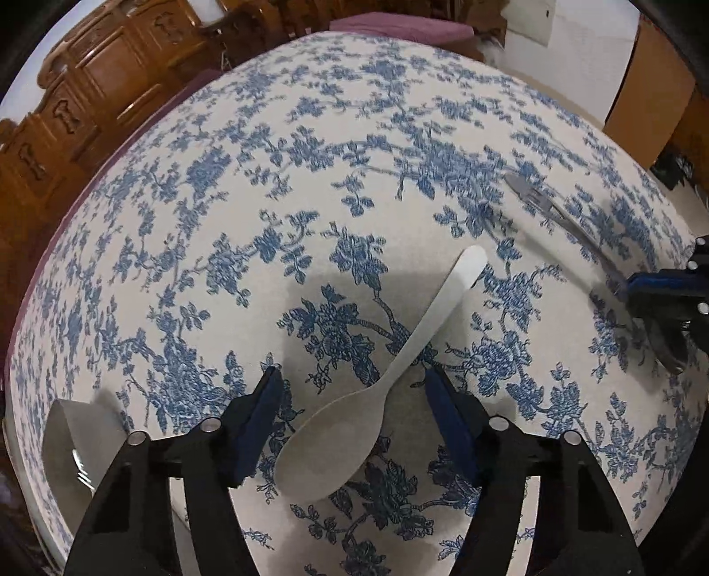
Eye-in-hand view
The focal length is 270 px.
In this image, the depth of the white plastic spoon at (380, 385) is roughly 12.4 cm.
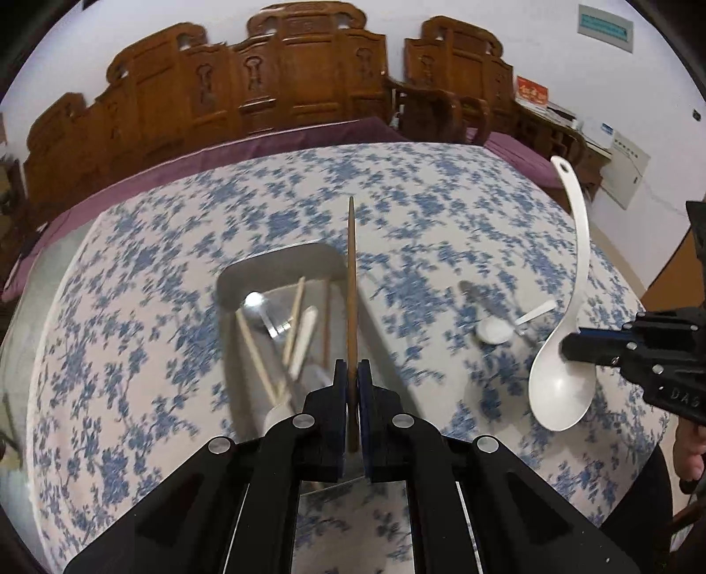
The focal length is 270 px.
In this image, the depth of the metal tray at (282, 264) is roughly 26.8 cm.
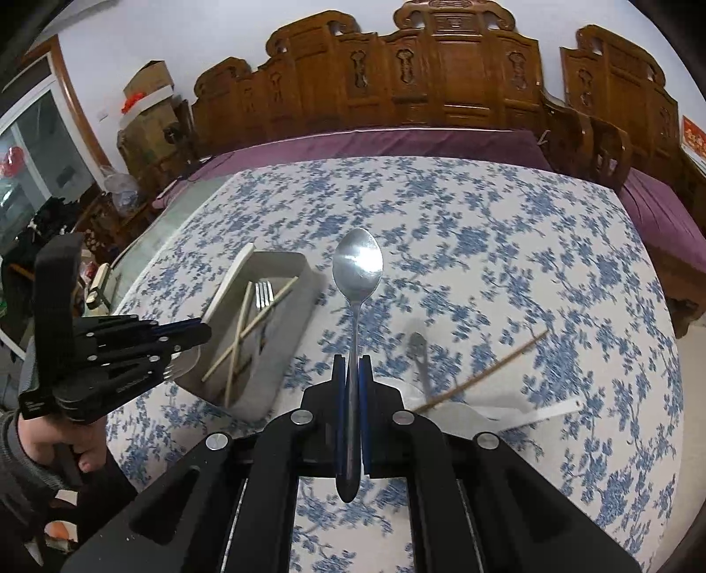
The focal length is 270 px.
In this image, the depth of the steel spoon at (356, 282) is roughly 15.4 cm.
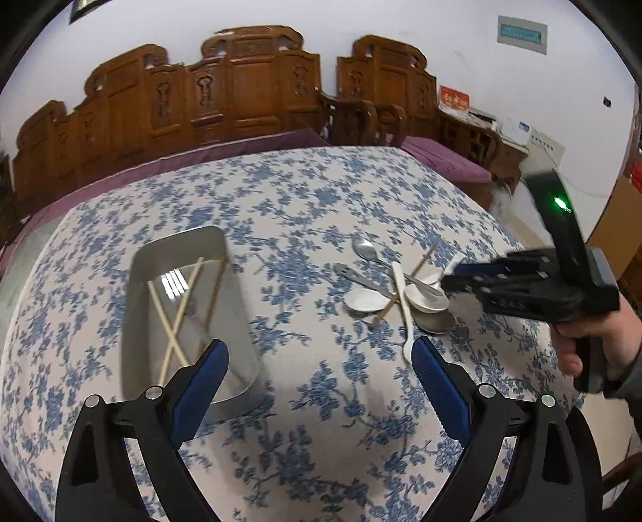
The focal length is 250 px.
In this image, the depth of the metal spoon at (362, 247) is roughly 33.9 cm.
